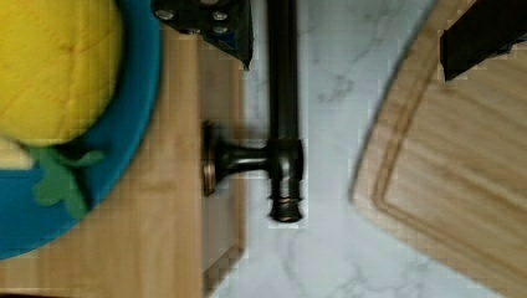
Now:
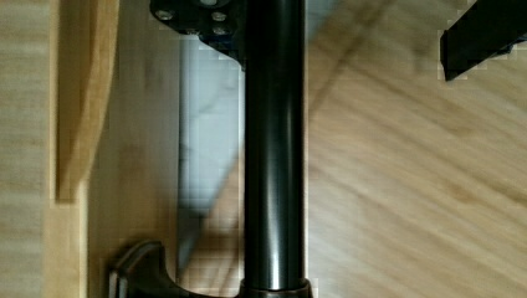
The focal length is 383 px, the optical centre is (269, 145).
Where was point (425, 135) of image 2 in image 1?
out of view
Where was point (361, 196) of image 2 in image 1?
[482, 105]
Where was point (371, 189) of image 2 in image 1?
[489, 99]
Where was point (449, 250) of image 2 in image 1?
out of view
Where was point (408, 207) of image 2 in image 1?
[515, 111]
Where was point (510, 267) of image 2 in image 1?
out of view
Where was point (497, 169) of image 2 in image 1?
out of view
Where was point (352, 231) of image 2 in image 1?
[475, 128]
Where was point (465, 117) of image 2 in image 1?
out of view
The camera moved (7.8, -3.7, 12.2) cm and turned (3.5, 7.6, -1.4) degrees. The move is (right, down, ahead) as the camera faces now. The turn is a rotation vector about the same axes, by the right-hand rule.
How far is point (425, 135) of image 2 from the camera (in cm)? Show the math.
In image 1: out of view, so can't triangulate
Depth ≈ 20.5 cm
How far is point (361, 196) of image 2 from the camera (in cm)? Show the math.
In image 1: (482, 105)
Lens distortion: small
Corrected for the turn = (482, 105) rotated by (-3.5, -7.6, 1.4) degrees = (420, 135)
Parallax in y = 135 - 196 = -61 px
Pixels from centre = 135 - 145 = -10 px
Depth = (focal length × move down - pixels from centre × move ahead) / parallax = (383 × (-3.7) - (-10) × 12.2) / (-61) = (-1417.1 - (-122)) / (-61) = -1295.1 / (-61) = 21.2 cm
